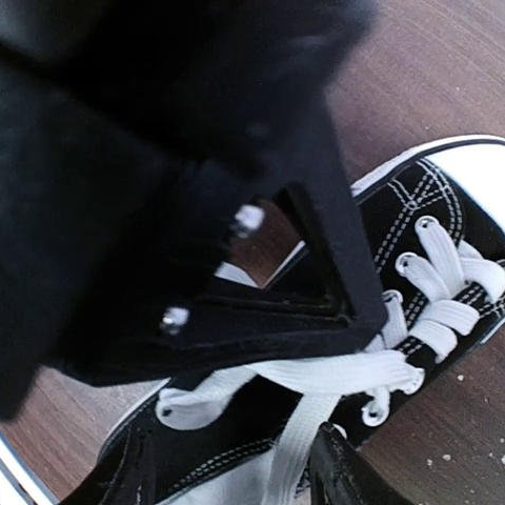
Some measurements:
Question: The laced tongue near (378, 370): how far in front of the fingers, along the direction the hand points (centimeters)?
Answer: 0.7 cm

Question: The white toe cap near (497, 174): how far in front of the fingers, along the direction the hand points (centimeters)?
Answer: 6.1 cm

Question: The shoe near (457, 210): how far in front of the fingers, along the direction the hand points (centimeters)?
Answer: 5.4 cm

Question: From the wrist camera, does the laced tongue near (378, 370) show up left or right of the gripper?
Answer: Right

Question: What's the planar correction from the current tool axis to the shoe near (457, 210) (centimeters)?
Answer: Right by 8.9 cm, up by 5.3 cm

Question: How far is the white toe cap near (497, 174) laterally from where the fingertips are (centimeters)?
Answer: Right by 11.5 cm

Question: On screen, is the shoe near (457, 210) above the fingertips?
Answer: Yes

